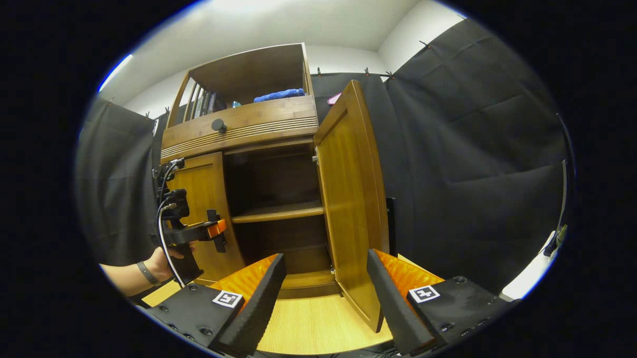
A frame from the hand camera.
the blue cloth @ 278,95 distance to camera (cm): 48.1
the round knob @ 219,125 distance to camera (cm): 39.0
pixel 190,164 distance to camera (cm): 40.6
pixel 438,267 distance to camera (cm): 69.9
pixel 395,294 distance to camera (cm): 6.7
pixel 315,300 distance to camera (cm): 44.8
